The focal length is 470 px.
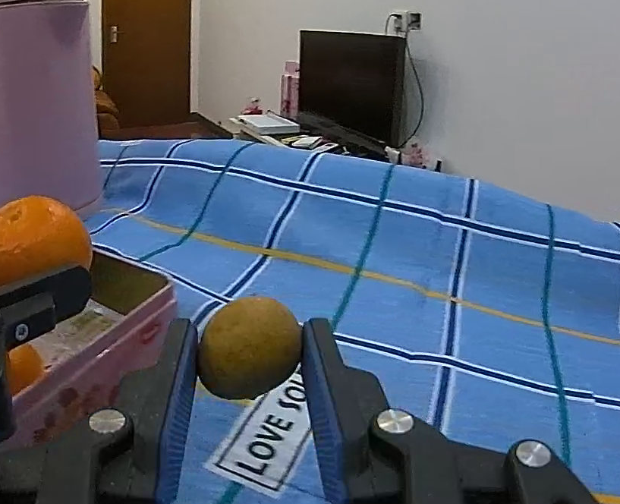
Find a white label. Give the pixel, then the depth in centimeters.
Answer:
(269,430), 21.7 centimeters

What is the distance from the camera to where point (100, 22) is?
3622 mm

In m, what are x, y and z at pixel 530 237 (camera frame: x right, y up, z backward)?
(0.188, 0.009, -0.365)

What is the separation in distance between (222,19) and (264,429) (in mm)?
3887

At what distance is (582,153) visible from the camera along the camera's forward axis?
1.224 metres

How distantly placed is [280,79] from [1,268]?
2854 millimetres

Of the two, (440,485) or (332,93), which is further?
(332,93)

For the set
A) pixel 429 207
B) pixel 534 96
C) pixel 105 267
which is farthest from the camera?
pixel 534 96

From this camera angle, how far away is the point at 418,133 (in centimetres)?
184.7

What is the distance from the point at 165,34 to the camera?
3.954 meters

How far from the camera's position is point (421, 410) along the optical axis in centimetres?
23.5

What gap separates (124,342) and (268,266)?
171 mm

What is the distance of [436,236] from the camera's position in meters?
0.385

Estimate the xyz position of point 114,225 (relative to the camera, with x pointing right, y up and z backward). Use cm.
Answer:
(-18.0, 2.3, -40.6)

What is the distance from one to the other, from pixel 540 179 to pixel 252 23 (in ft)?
7.969

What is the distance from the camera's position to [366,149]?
1.848m

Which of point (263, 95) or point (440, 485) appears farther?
point (263, 95)

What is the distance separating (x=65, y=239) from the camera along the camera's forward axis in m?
0.145
